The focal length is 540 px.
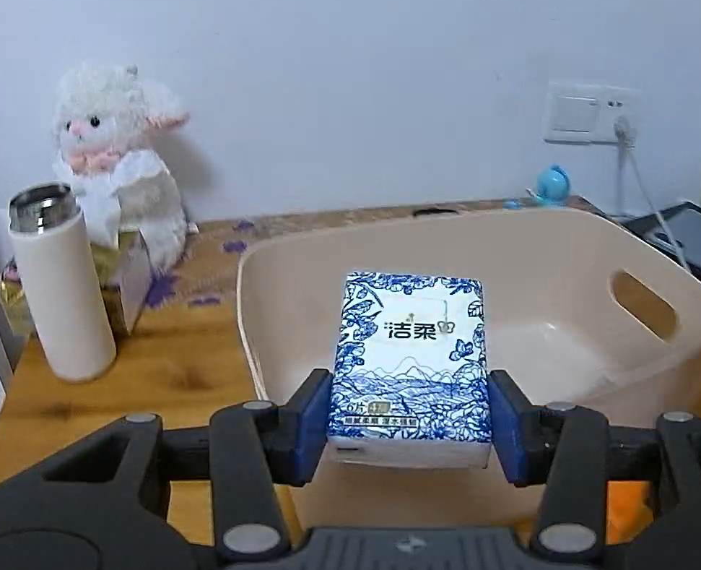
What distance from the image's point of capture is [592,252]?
424mm

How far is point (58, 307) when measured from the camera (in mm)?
374

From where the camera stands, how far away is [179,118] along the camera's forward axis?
0.53 meters

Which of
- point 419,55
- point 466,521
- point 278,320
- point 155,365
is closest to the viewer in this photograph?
point 466,521

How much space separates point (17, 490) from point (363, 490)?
0.18 metres

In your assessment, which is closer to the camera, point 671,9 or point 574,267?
point 574,267

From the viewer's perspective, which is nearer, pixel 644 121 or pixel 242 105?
pixel 242 105

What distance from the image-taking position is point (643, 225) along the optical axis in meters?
0.77

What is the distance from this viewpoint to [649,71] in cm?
70.3

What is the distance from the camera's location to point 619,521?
0.891 feet

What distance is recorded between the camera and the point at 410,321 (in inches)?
6.25

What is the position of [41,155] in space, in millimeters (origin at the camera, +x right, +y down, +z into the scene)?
(-392, -153, 582)

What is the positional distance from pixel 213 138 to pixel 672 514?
64.3 centimetres

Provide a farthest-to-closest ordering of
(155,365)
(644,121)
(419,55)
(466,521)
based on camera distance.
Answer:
(644,121) → (419,55) → (155,365) → (466,521)

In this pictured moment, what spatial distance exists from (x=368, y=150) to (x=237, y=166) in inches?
6.66

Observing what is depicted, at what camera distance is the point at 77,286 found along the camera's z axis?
0.38 meters

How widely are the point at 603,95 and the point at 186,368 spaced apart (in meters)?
0.68

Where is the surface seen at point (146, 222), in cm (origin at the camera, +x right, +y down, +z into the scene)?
(-21.3, -6.2, 53.0)

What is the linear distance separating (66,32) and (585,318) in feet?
2.08

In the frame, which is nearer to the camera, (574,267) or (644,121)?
(574,267)

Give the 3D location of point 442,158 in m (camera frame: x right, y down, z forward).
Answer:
(0.124, -0.172, 0.711)

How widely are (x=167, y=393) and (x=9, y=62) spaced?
1.472 feet

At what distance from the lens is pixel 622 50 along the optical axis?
2.221 ft
